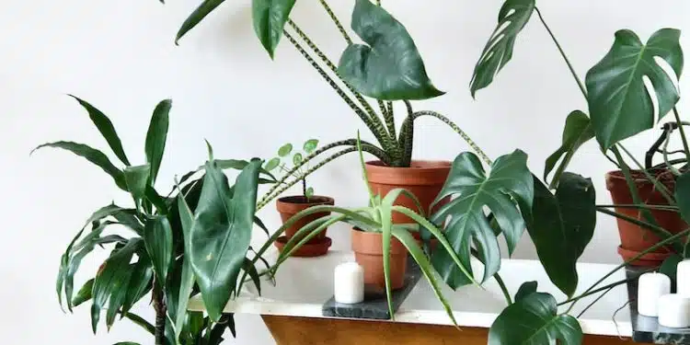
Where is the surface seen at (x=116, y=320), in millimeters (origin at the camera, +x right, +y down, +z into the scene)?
(-523, 339, 1935)

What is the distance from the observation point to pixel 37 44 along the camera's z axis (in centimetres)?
191

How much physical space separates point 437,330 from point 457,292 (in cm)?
22

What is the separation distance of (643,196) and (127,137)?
110 cm

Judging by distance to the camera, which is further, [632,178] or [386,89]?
[632,178]

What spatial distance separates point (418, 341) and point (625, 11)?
82 centimetres

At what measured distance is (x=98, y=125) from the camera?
4.68ft

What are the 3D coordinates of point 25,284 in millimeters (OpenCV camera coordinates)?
(-746, 262, 1975)

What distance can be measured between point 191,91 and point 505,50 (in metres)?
0.82

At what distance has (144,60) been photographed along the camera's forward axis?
73.8 inches

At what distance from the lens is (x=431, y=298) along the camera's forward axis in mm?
1398

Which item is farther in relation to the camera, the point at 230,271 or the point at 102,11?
the point at 102,11

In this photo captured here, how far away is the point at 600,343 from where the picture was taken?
1224 millimetres

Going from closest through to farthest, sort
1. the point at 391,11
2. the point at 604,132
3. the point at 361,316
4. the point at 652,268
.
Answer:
the point at 604,132, the point at 361,316, the point at 652,268, the point at 391,11

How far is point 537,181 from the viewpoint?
4.15 feet

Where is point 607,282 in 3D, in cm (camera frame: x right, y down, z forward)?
(46, 19, 148)

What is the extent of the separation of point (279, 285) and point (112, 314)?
0.95 feet

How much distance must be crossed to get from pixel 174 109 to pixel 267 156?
9.3 inches

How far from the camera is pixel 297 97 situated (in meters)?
1.82

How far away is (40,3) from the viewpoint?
6.24 ft

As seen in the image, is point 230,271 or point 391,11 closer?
point 230,271

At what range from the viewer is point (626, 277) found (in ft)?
4.75

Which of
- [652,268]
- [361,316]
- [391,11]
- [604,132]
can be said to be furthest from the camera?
[391,11]
